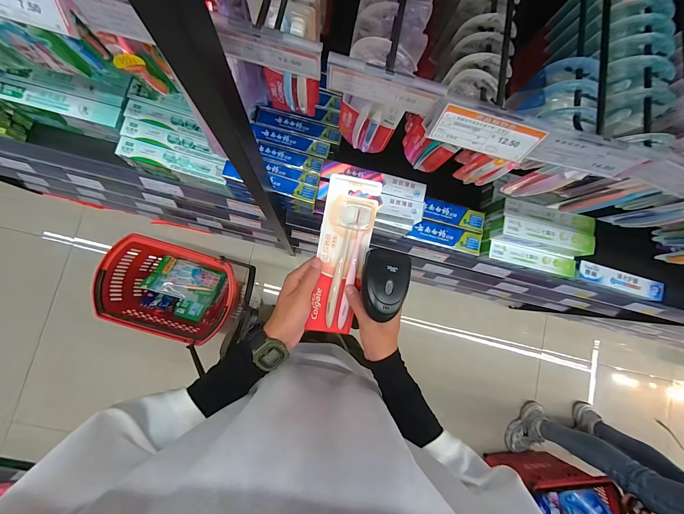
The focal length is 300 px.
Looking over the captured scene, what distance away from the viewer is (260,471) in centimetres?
23.8

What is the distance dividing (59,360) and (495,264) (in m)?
1.839

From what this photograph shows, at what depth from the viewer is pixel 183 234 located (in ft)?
4.768

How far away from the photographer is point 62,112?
58.2 cm

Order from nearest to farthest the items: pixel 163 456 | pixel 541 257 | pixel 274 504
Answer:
pixel 274 504
pixel 163 456
pixel 541 257

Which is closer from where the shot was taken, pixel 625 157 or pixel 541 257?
pixel 625 157

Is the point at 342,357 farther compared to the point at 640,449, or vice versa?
the point at 640,449

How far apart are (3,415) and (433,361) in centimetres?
207.1

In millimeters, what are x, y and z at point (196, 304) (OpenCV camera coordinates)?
(-581, 190, 1185)

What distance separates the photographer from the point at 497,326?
5.557 ft

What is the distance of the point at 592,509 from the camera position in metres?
1.182

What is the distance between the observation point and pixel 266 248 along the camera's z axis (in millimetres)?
1432

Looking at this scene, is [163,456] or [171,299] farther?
[171,299]

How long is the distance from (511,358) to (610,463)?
55.4 centimetres

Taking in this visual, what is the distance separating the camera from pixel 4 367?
4.312ft

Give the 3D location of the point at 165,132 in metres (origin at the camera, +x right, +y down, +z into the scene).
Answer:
(-0.361, -0.254, 0.606)

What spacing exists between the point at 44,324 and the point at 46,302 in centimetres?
9.7

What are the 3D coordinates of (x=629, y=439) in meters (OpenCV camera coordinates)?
(1.278, 0.811, 1.310)

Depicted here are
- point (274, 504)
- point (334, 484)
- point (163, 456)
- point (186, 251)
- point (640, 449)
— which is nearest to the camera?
point (274, 504)

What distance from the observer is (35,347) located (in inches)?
51.09

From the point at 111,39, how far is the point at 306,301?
1.301ft

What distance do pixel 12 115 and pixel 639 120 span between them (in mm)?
1073

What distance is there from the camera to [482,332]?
172.7 centimetres
